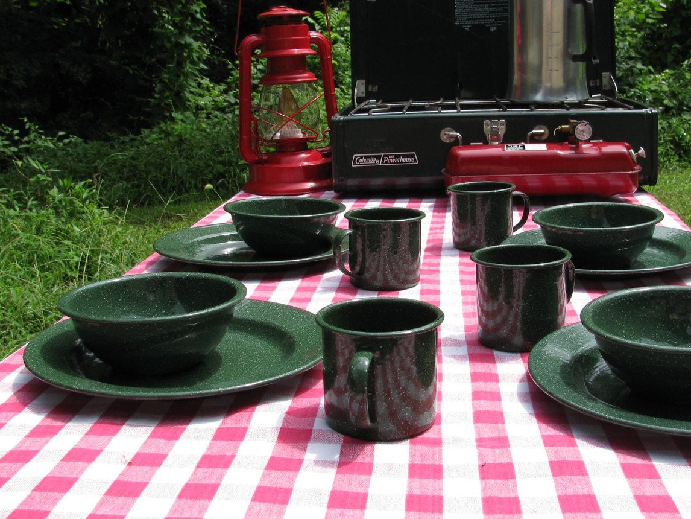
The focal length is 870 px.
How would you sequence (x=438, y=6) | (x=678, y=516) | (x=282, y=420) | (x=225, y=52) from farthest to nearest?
(x=225, y=52), (x=438, y=6), (x=282, y=420), (x=678, y=516)

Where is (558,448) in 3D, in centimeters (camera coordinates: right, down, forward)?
(20, 17, 80)

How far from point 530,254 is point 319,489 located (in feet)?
1.63

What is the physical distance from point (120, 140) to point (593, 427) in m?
6.42

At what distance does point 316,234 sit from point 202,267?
0.68 ft

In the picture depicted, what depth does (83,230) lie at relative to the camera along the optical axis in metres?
3.68

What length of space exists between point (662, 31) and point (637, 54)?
41 centimetres

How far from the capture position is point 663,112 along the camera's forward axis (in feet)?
20.7

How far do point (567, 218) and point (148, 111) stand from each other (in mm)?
6623

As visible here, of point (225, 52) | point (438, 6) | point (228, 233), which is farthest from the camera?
point (225, 52)

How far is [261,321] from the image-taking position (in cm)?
114

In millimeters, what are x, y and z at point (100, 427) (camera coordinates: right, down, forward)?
(-243, 166, 882)

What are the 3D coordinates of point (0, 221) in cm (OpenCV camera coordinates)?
(-149, -17, 384)

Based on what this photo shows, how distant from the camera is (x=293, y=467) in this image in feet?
2.59

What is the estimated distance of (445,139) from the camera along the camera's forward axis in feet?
6.91

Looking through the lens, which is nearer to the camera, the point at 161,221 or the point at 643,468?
the point at 643,468

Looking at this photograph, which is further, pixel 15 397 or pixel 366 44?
pixel 366 44

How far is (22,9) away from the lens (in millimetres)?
7802

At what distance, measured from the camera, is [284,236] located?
58.1 inches

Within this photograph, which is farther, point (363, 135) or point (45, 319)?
point (45, 319)

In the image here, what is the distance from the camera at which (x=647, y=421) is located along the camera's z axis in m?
0.79

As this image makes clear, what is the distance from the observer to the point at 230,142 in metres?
5.72

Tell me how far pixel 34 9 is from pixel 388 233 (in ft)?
25.0
